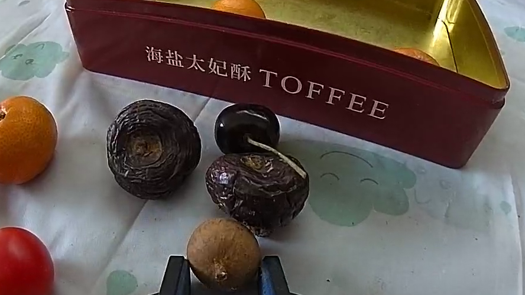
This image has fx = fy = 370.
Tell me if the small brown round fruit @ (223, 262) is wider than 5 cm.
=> No.
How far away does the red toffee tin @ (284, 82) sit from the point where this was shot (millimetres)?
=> Approximately 161 mm.
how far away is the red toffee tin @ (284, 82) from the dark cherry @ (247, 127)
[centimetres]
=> Approximately 3.2 cm.
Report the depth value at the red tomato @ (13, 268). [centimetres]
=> Approximately 10.6 cm.
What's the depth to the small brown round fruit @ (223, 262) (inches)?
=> Approximately 4.4 in.
